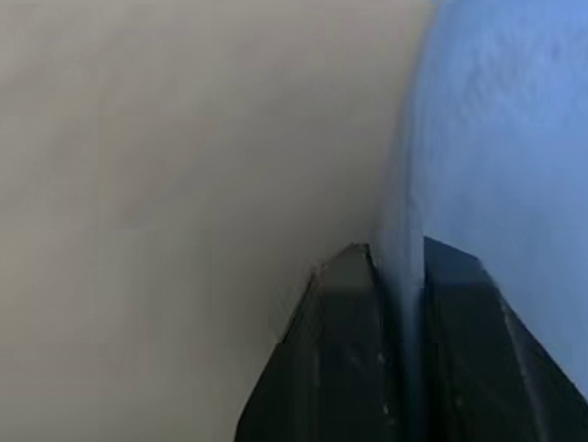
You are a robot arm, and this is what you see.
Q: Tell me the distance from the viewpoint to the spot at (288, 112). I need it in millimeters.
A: 141 mm.
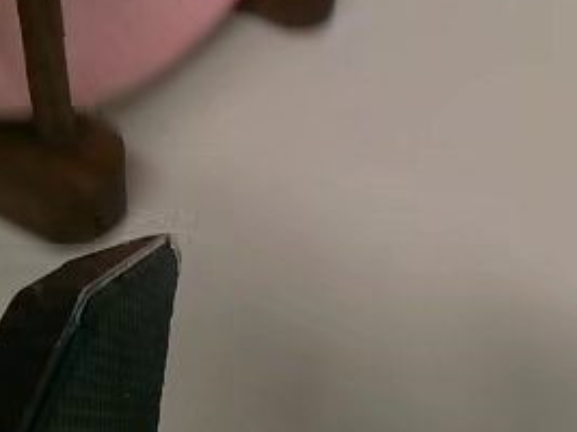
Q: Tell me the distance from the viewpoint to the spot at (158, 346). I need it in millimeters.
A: 96 mm.
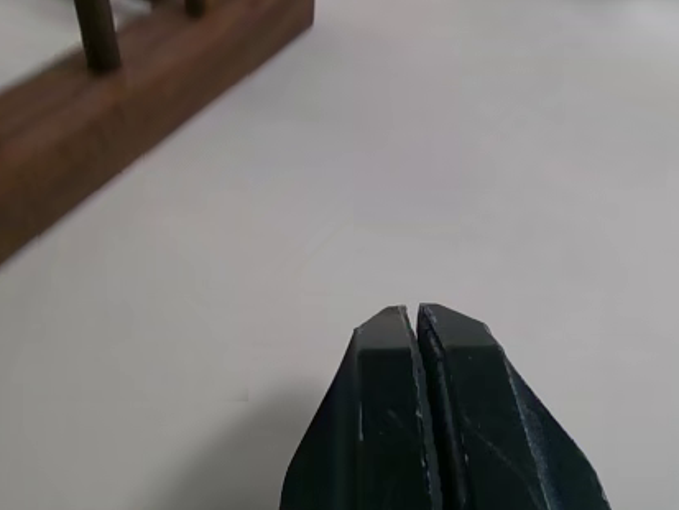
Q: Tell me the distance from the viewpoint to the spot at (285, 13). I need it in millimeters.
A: 199 mm.
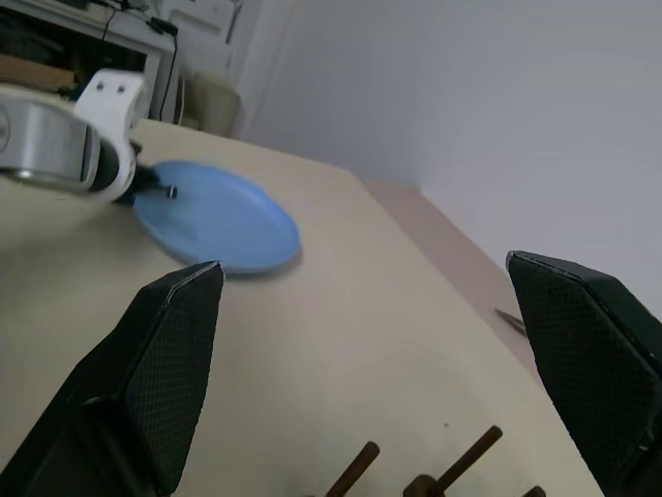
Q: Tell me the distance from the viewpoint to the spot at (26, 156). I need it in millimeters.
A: 253 mm.
